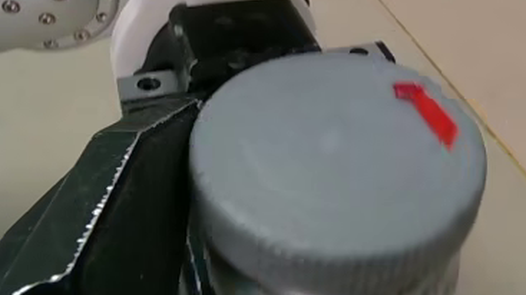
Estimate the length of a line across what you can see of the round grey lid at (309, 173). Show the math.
True size ~ 4.4 cm
Edge pixels: (191, 173), (485, 173)
Size in the image = 485 - 191 = 294 px
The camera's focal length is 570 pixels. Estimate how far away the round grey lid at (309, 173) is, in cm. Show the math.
Distance = focal length * true size / size in the image = 570 * 4.4 / 294 = 8.5 cm
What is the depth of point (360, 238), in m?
0.075
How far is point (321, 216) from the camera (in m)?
0.077
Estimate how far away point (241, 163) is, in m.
0.084
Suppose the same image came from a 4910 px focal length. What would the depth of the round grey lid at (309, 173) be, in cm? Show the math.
Distance = focal length * true size / size in the image = 4910 * 4.4 / 294 = 73.5 cm
